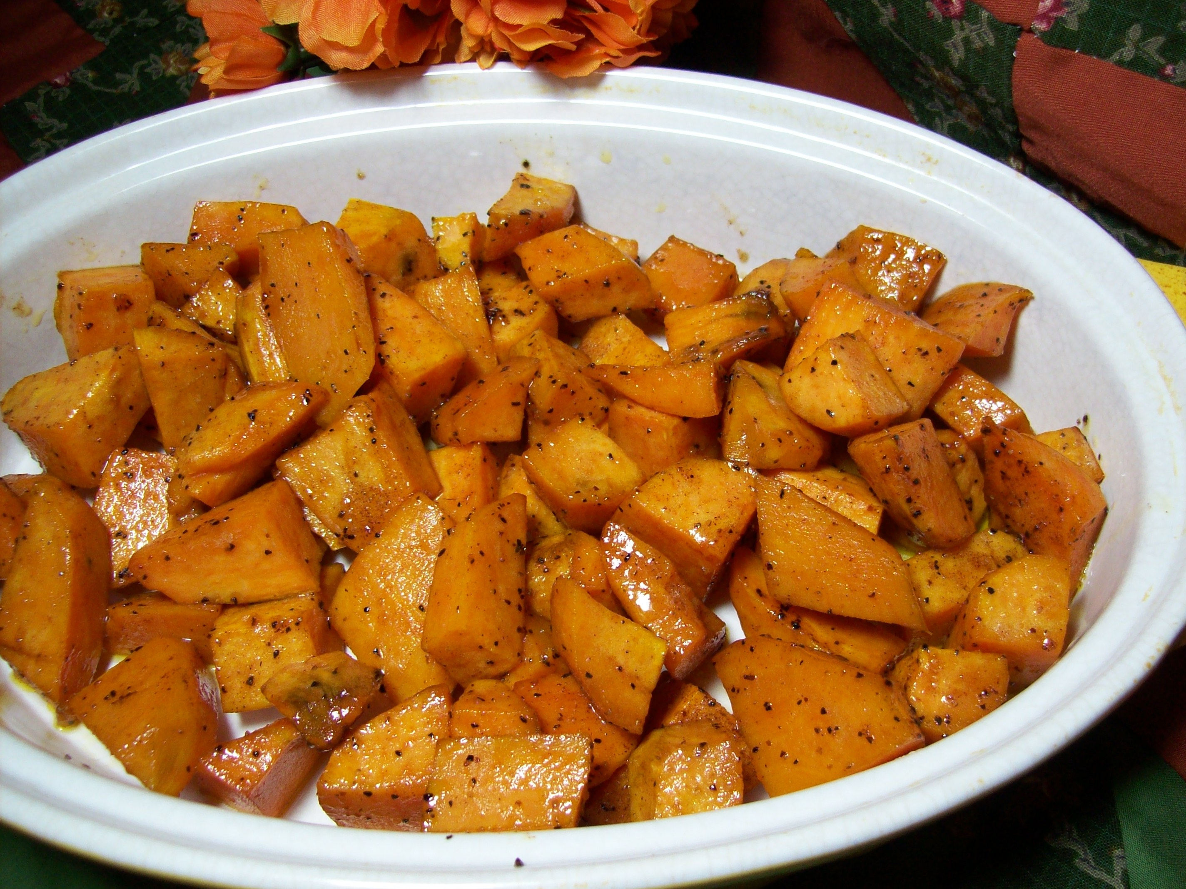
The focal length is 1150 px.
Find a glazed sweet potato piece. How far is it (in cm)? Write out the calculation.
Position in the image: (813, 715)
Edges: (718, 672), (917, 748)
Apparent span = √((917 - 718)² + (748 - 672)²) = 213 px
Actual span ≈ 4.5 cm
Distance from the camera = focal length × actual span / apparent span = 1150 × 4.5 / 213 = 24.3 cm
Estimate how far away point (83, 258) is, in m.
0.32
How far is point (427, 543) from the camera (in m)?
0.27
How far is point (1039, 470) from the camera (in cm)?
26.4
